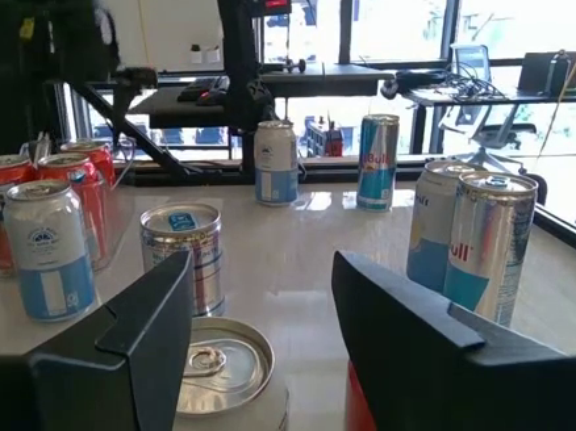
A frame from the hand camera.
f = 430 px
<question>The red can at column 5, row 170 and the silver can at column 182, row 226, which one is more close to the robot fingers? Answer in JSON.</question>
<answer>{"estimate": "silver can"}</answer>
